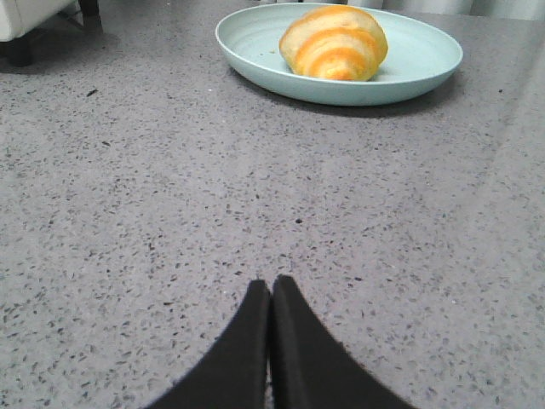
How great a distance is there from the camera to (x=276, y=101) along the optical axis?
0.308 metres

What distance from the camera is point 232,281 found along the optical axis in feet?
0.563

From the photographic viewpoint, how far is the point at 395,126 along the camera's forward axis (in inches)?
11.29

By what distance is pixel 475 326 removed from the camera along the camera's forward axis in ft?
0.530

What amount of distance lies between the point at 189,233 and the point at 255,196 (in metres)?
0.042

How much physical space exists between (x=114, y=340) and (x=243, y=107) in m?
0.191

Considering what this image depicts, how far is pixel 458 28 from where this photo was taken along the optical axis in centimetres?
48.6

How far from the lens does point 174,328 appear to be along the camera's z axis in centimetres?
15.3

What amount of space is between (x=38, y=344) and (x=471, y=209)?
203mm

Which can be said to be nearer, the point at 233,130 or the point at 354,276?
the point at 354,276

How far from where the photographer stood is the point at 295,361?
2.92 inches

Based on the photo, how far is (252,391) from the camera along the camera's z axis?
6.5 cm

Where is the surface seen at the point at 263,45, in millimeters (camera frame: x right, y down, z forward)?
(-12, -139, 389)

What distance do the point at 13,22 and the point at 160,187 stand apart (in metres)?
0.183

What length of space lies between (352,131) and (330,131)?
0.049ft

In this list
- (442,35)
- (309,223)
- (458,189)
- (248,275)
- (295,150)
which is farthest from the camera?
(442,35)

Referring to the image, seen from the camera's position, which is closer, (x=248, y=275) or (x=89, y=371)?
(x=89, y=371)

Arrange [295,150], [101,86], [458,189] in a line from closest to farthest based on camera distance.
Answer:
[458,189], [295,150], [101,86]

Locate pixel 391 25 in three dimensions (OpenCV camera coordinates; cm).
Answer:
(11.3, -16.6, 41.0)

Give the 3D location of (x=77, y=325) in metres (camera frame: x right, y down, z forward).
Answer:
(-0.072, 0.047, 0.152)

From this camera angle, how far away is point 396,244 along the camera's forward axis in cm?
19.4

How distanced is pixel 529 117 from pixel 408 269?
0.200 metres

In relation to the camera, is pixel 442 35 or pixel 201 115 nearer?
pixel 201 115
